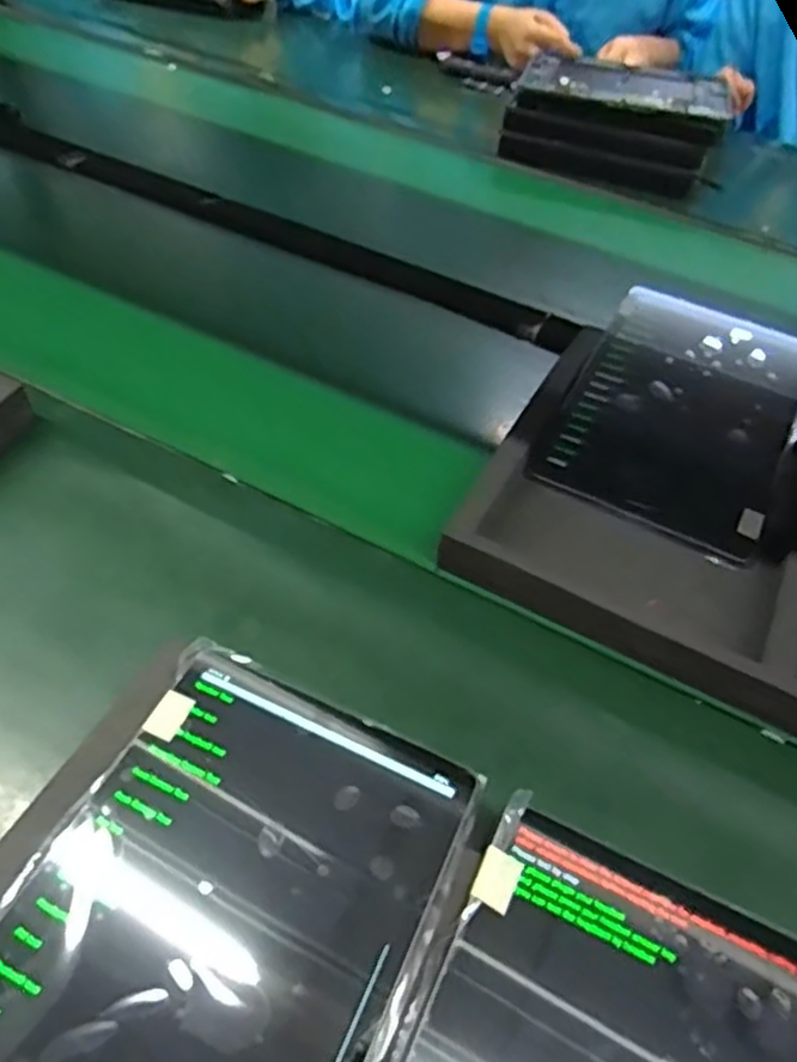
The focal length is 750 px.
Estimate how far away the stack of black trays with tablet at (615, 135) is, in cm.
96.4
